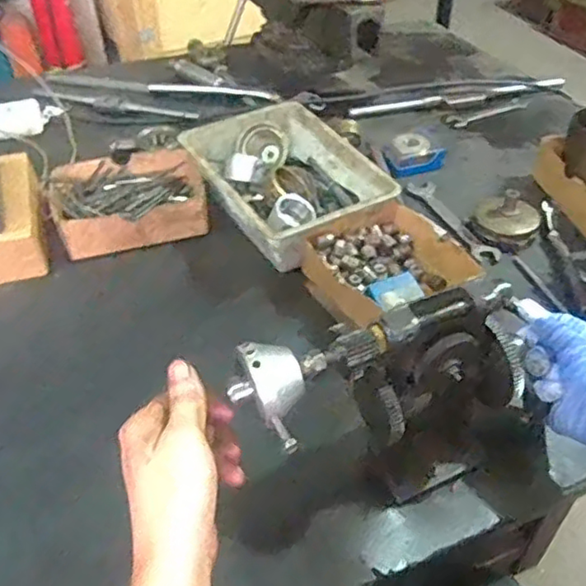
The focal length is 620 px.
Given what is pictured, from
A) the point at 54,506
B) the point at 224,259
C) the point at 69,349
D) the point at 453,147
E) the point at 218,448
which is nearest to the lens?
the point at 218,448

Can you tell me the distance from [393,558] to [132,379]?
30.1 centimetres

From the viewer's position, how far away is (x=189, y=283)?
695mm

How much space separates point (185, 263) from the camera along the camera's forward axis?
0.717m

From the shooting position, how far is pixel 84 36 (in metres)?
2.266

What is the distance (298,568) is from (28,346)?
1.229ft

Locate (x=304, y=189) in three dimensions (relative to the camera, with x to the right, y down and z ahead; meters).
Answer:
(0.015, -0.127, 0.774)

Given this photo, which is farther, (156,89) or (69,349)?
(156,89)

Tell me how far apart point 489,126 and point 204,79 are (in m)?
0.461

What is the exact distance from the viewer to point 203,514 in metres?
0.321

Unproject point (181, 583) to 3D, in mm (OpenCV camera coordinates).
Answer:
(-56, 146, 303)

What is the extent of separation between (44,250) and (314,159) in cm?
35.4

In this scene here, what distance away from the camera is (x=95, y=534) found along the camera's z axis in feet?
1.609

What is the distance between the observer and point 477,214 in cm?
74.9

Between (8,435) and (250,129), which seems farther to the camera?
(250,129)

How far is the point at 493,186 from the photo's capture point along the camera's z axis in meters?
0.823

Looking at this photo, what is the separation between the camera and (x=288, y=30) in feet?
3.578

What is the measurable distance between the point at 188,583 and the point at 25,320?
0.458 meters

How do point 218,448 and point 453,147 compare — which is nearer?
point 218,448

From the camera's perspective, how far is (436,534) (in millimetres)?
475

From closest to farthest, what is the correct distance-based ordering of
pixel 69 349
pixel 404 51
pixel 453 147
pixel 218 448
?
1. pixel 218 448
2. pixel 69 349
3. pixel 453 147
4. pixel 404 51

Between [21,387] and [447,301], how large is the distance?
1.387 feet

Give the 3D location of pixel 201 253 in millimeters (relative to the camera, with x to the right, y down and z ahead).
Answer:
(-105, -44, 728)
